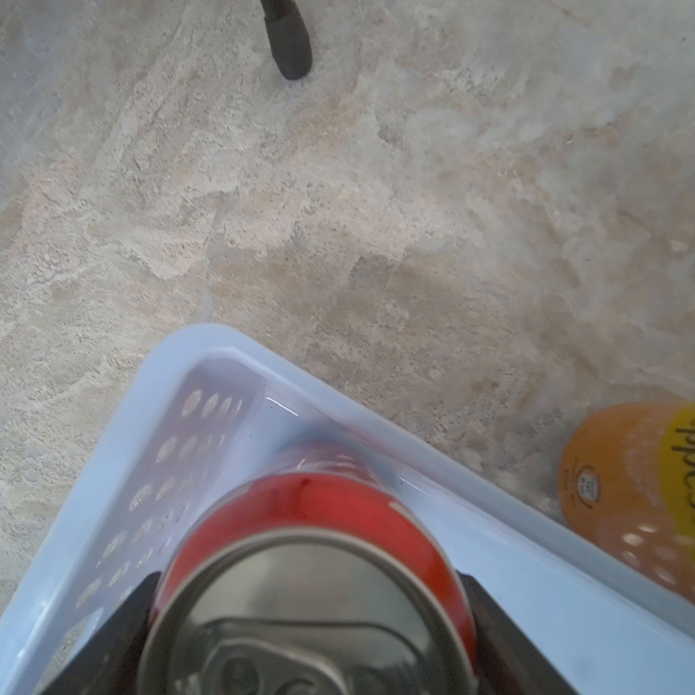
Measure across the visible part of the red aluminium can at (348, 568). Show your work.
Actual size ≈ 5.2 cm
Edge pixels: (167, 568), (452, 568)
Size in pixels = 452 - 167 = 285 px
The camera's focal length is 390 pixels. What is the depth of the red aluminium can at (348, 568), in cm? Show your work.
Distance from the camera = focal length · actual size / size in pixels = 390 · 5.2 / 285 = 7.1 cm
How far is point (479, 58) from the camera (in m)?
0.195
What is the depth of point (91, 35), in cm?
21.1
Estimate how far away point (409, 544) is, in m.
0.070
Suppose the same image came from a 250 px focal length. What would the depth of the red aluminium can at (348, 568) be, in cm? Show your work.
Distance from the camera = focal length · actual size / size in pixels = 250 · 5.2 / 285 = 4.6 cm
